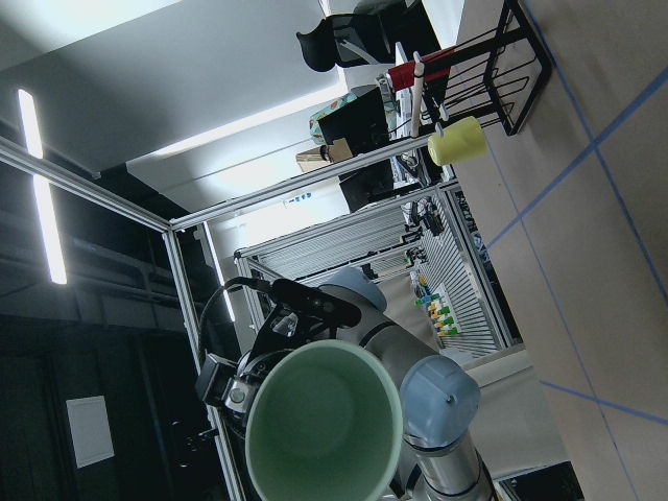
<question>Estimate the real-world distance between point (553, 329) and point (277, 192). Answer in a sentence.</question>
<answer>Going straight from point (553, 329) to point (277, 192) covers 922 mm.</answer>
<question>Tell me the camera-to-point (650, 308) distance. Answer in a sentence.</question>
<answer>Point (650, 308) sits 688 mm from the camera.</answer>
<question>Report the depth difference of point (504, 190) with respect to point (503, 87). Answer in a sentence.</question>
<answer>The front-to-back separation from point (503, 87) back to point (504, 190) is 242 mm.</answer>
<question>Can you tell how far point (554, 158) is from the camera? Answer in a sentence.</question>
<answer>The range from the camera to point (554, 158) is 830 mm.</answer>
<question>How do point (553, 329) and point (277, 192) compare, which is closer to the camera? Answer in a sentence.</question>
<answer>Out of point (553, 329) and point (277, 192), closest to the camera is point (553, 329).</answer>
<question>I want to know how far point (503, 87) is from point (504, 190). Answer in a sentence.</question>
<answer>The estimated distance from point (504, 190) to point (503, 87) is 309 mm.</answer>
